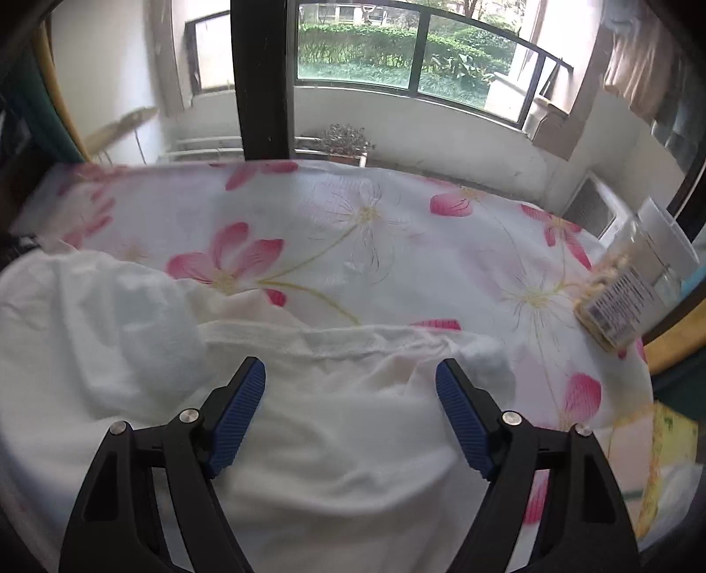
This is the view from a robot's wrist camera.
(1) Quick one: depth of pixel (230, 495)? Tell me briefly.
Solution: Roughly 8.9 cm.
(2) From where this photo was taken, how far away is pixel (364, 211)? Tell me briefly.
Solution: 20.4 cm or so.
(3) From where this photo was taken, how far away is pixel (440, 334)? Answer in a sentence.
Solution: Pixel (440, 334) sits about 14.6 cm away.
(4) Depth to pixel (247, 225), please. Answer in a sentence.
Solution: Its depth is about 19.3 cm.
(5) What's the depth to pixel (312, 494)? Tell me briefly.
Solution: 9.2 cm.
